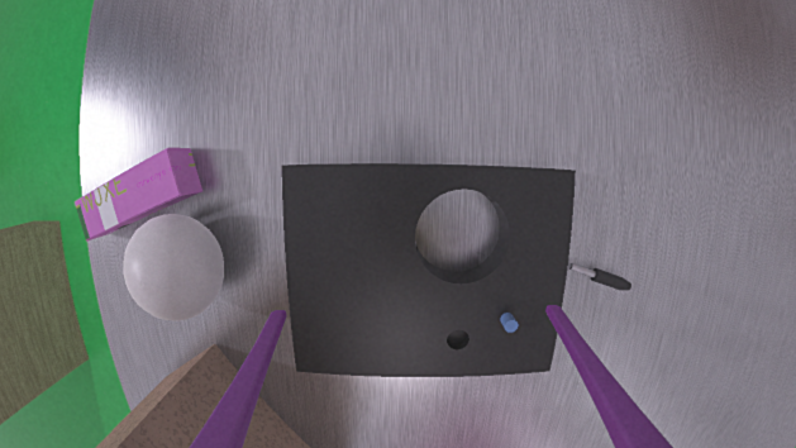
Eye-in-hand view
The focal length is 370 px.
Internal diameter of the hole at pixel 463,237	1.8 inches
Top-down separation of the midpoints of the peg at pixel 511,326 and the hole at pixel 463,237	1.9 inches
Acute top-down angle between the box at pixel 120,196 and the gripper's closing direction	17 degrees
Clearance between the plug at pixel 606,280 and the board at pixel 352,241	0.3 inches
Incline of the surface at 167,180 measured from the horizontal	1 degree
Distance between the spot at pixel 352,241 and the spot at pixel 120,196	5.4 inches
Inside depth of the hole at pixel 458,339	0.3 inches
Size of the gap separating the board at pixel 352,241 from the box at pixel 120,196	2.2 inches
